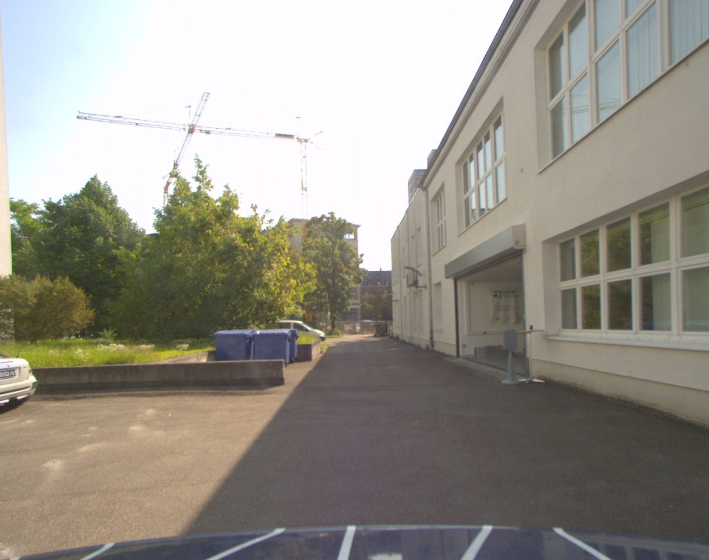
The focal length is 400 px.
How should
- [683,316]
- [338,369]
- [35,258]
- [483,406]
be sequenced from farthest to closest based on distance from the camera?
1. [35,258]
2. [338,369]
3. [483,406]
4. [683,316]

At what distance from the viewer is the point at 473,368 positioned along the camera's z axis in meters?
13.3

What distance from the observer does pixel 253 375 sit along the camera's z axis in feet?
29.2

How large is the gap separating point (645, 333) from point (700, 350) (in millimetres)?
1114

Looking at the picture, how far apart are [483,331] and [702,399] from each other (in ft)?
36.7

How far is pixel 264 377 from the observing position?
889 centimetres

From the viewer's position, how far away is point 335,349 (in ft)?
84.0

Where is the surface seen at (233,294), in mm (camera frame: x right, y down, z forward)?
(-5320, 676, 17609)

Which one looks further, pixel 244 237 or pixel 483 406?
pixel 244 237

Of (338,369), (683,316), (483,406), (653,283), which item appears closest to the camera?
(683,316)

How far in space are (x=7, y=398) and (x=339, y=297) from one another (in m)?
39.0

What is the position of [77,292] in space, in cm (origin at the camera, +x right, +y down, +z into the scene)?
(-1248, 62, 1804)

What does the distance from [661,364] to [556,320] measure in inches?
134

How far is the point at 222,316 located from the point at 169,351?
3981 millimetres

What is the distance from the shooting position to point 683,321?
5.59 metres

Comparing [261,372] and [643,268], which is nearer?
[643,268]

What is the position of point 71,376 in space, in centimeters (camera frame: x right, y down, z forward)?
(-637, 218, 883)

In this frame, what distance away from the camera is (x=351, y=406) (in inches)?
290

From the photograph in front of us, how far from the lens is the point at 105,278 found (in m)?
30.2

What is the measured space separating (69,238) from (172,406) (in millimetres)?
27614

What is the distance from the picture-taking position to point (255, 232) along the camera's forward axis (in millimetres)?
17929

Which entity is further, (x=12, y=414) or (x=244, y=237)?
(x=244, y=237)

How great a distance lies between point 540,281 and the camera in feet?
29.6
